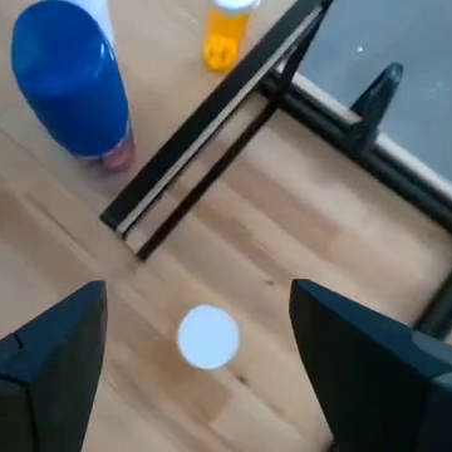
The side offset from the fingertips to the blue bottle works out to 2 inches left.
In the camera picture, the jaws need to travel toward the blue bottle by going up.
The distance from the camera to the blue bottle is 6 inches.
